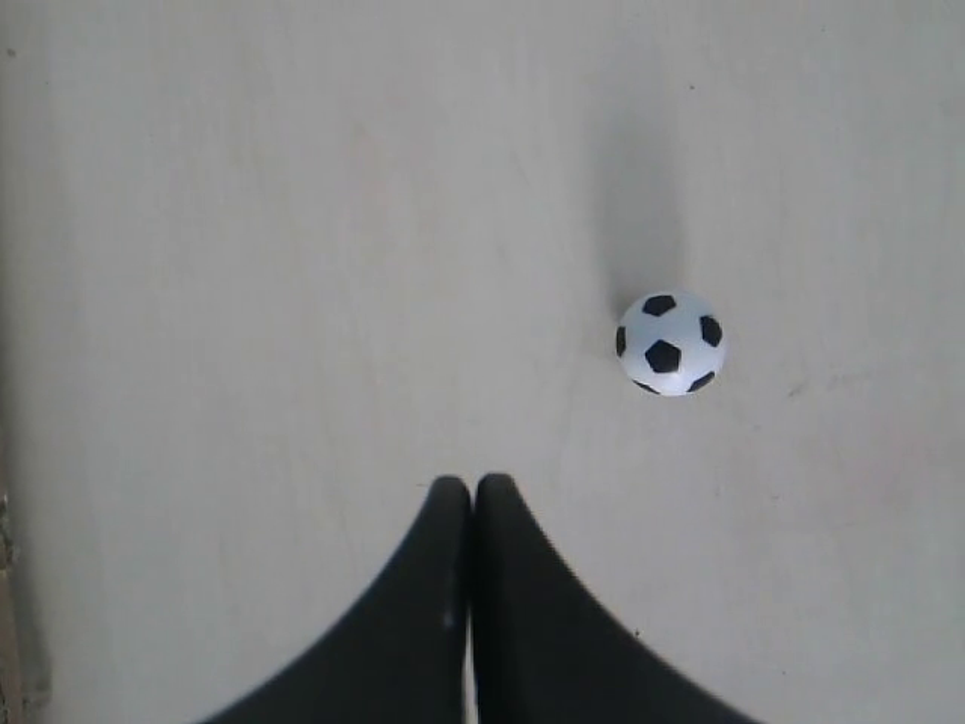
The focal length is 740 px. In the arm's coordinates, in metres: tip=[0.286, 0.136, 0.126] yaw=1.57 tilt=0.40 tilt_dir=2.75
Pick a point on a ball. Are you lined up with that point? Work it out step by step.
Ball: pixel (671, 343)
Going straight down, the gripper lands at: (408, 427)
Offset right in the picture ~ 0.081 m
Offset up in the picture ~ 0.030 m
Picture right, in the arm's axes = (cos(yaw), sin(yaw)) = (cos(1.57), sin(1.57)) = (0.001, 1.000)
Picture up, in the arm's axes = (-sin(yaw), cos(yaw)) = (-1.000, 0.001)
Move = offset right * picture right + offset up * picture up = 0.081 * (0.001, 1.000) + 0.030 * (-1.000, 0.001) = (-0.030, 0.081) m
Goal = tip + move = (0.286, 0.136) + (-0.030, 0.081) = (0.256, 0.217) m
Distance to move = sqrt((-0.030)**2 + 0.081**2) = 0.086 m
Lined up (within 0.02 m)? 0.086 >= 0.02, so no
